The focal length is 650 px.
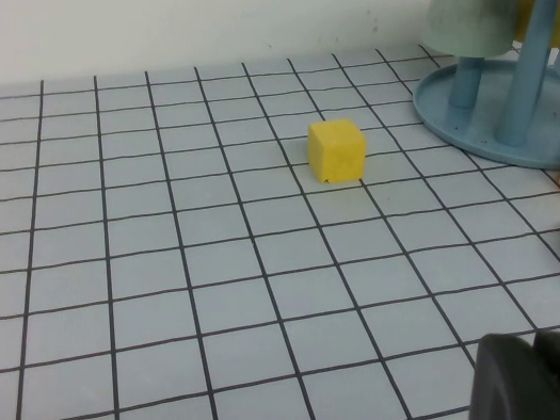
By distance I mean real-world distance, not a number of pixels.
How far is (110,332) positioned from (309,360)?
0.12 meters

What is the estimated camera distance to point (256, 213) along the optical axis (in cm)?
46.4

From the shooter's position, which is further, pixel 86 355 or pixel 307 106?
pixel 307 106

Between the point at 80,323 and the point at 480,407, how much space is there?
1.006 ft

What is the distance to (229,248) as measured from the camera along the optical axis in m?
0.43

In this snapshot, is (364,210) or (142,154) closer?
(364,210)

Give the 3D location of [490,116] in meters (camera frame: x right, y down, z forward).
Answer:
(0.186, -0.083, 0.577)

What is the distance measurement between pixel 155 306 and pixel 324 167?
0.17m

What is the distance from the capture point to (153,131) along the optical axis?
0.55 m

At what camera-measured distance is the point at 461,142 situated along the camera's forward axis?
0.54 metres

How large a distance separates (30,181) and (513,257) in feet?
1.15

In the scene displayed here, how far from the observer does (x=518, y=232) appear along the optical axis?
0.45 metres

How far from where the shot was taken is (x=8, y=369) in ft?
1.15

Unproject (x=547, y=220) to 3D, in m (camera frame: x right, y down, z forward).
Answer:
(0.191, 0.007, 0.466)

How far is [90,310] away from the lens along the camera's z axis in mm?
385

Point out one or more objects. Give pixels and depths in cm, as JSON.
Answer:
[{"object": "mint green cup", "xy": [467, 3], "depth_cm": 52.6}]

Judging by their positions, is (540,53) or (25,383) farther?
(540,53)

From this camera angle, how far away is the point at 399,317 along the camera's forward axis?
386 millimetres
